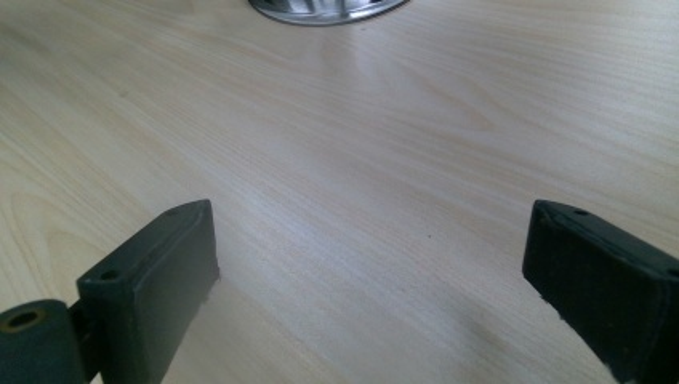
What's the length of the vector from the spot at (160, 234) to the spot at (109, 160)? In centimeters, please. 15.0 centimeters
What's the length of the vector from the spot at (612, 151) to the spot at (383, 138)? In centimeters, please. 10.3 centimeters
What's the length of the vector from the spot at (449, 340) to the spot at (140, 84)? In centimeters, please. 23.5 centimeters
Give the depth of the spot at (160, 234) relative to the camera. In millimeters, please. 75 millimeters
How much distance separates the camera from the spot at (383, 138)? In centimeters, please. 17.6 centimeters
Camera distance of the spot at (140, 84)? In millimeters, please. 228 millimeters
